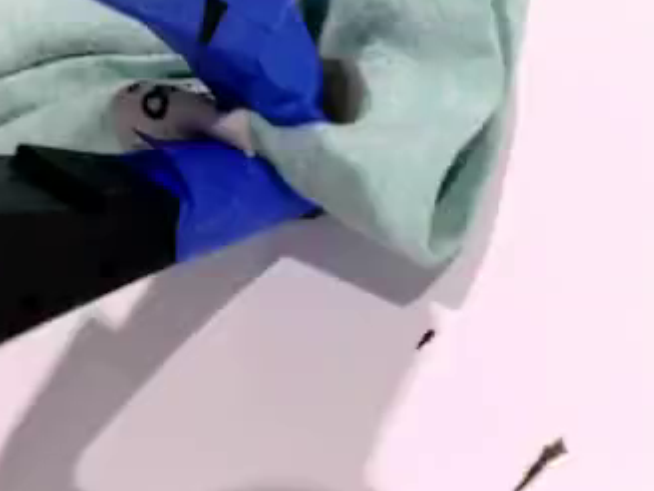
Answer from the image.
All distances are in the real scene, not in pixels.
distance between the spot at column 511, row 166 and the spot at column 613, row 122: 1.5 cm
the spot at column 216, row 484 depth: 12.3 cm
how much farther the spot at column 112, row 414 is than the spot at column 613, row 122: 2.5 cm
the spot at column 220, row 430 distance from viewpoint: 12.4 cm
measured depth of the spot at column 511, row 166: 11.4 cm
